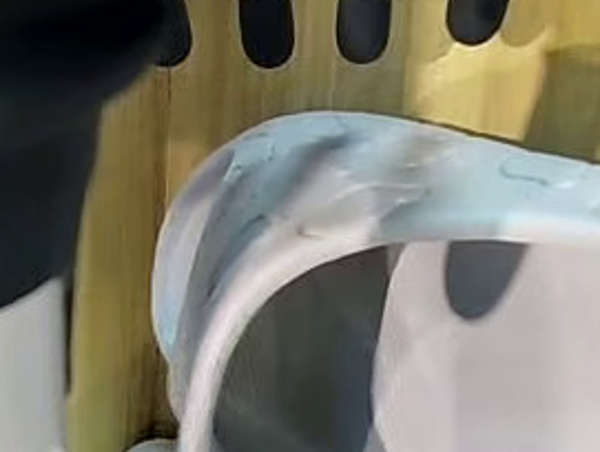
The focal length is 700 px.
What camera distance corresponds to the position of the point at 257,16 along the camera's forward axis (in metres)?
0.165

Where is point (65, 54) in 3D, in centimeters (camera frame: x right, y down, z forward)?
(-1.7, -1.3, 4.9)

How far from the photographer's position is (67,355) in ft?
0.248

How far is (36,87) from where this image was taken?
4.8cm

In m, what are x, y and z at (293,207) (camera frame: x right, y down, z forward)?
(-0.001, -0.003, 0.119)

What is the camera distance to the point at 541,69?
0.632ft

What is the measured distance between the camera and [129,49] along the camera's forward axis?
2.14 inches

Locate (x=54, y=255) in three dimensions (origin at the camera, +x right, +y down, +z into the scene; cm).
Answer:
(-2.3, 0.3, 6.3)

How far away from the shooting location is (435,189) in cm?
11.4

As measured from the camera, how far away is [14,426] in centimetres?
7.0

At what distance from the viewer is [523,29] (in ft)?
0.638

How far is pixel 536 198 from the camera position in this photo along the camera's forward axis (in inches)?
4.54
